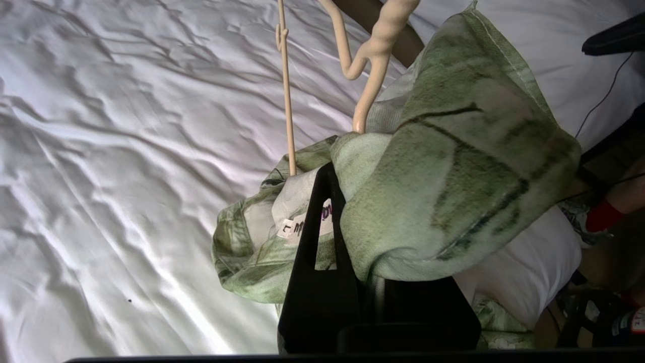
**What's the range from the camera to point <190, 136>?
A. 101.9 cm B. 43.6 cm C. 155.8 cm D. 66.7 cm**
B

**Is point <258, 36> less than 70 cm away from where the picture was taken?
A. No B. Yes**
B

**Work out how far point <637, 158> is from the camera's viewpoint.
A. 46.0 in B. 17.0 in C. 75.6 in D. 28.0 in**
A

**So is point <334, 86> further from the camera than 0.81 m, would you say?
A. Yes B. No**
B

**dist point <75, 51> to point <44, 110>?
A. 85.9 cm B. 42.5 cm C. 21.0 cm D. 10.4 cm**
D

